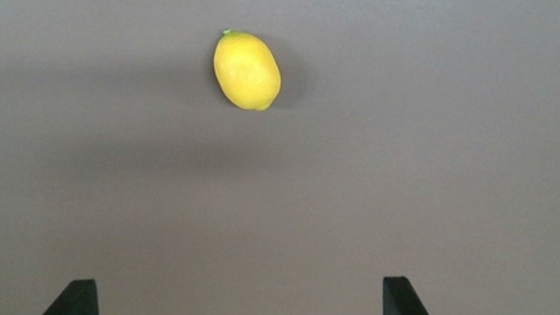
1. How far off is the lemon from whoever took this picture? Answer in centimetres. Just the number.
51.3
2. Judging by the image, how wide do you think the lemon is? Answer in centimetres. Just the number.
7.7
